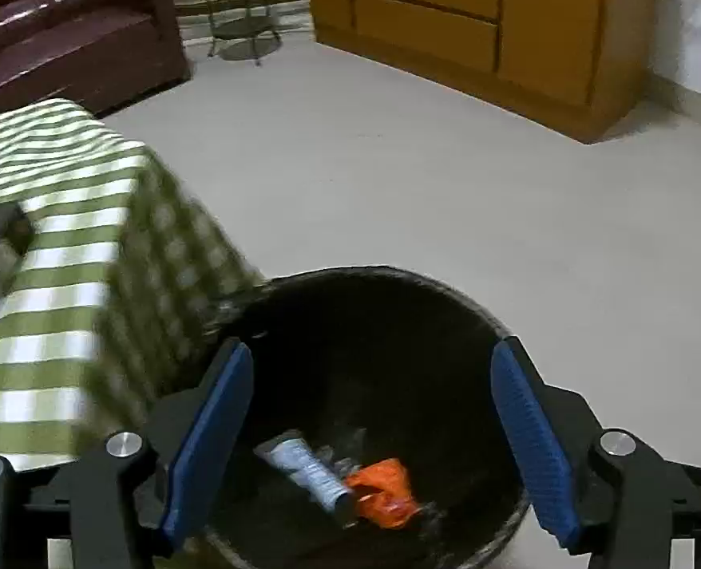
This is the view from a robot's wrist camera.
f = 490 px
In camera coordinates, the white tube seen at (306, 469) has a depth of 33.7 cm.
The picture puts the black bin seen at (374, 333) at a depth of 33.5 cm.
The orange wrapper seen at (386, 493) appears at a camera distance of 32.0 cm.
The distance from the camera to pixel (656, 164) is 115.7 cm.
